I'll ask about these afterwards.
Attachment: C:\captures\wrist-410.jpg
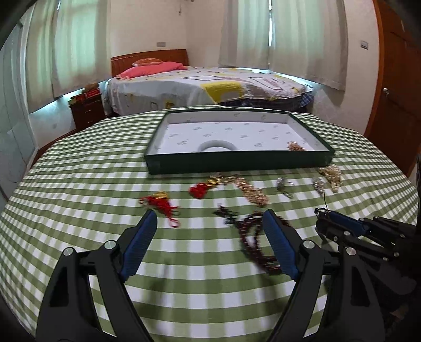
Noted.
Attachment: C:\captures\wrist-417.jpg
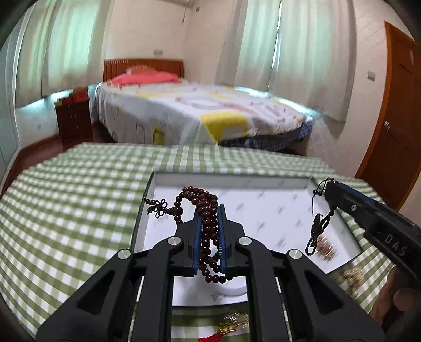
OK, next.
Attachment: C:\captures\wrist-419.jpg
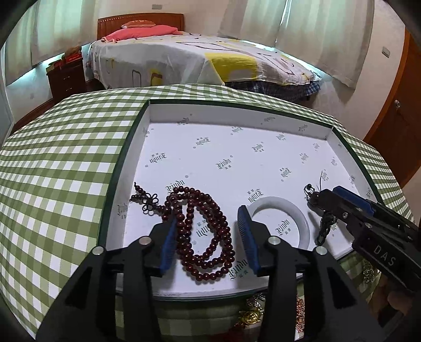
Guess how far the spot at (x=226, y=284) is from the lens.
98 mm
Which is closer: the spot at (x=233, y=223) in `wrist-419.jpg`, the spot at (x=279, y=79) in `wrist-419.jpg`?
the spot at (x=233, y=223) in `wrist-419.jpg`
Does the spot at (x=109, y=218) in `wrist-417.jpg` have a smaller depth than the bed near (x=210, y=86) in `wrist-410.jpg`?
yes
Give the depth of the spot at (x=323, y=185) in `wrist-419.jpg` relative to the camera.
180 mm
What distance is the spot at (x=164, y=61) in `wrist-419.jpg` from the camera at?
424 mm
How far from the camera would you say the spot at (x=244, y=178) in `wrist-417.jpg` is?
298 mm
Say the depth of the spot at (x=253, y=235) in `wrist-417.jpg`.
219 mm
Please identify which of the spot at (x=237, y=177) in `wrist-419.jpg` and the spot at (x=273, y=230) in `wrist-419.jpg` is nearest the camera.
the spot at (x=273, y=230) in `wrist-419.jpg`
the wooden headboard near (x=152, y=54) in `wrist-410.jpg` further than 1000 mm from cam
yes
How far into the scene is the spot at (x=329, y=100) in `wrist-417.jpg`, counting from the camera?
1140 mm
